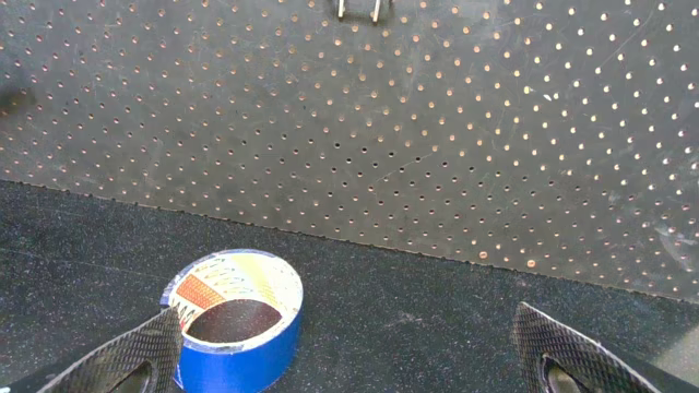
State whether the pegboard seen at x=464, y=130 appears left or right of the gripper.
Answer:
Right.
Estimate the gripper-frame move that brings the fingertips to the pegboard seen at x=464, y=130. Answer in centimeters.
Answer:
Right: 9.9 cm, down: 2.2 cm, forward: 23.7 cm.
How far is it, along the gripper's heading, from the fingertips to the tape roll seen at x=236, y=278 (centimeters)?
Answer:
13.9 cm.
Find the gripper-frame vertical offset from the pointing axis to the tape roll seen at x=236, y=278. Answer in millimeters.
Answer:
Down: 110 mm.
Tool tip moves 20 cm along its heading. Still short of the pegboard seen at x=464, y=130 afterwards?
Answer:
Yes.
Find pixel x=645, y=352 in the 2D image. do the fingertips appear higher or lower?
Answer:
Higher.
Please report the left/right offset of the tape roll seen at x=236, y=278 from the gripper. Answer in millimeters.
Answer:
Left: 88 mm.
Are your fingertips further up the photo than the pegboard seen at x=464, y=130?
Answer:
No.
